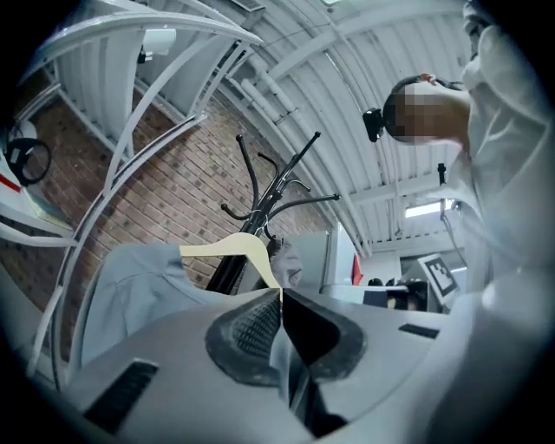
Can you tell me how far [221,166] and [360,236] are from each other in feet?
8.302

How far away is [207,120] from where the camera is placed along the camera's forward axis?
790mm

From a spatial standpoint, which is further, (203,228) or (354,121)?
(354,121)

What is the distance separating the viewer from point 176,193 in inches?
23.95

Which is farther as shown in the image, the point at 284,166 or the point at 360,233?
the point at 360,233

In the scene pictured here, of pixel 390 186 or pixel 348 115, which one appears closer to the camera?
pixel 348 115

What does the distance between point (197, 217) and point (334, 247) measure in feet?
2.373

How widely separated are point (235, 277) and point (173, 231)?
52.8 cm

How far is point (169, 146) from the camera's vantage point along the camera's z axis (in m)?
0.585

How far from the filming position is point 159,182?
21.27 inches

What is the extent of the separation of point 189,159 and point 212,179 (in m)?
0.198

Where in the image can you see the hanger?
(233, 251)

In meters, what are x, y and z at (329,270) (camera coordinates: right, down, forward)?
(0.182, 0.170, 0.444)

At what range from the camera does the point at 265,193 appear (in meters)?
0.430

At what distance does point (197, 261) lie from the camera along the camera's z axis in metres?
0.638

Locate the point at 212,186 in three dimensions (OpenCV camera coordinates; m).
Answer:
(-0.431, -0.235, 0.775)

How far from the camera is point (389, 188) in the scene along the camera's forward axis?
1.548 metres

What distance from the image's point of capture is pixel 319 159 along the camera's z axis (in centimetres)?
135.6
